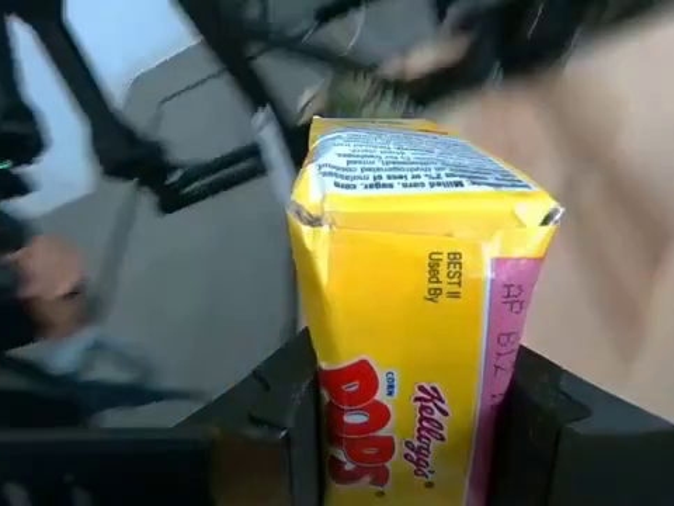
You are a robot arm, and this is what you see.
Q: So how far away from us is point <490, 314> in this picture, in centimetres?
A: 6.6
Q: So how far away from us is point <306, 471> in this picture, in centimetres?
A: 7.0
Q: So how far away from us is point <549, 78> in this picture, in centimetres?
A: 59.9
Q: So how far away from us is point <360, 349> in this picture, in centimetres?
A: 6.8
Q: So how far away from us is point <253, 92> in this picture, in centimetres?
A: 64.7
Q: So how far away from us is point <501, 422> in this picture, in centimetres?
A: 7.4
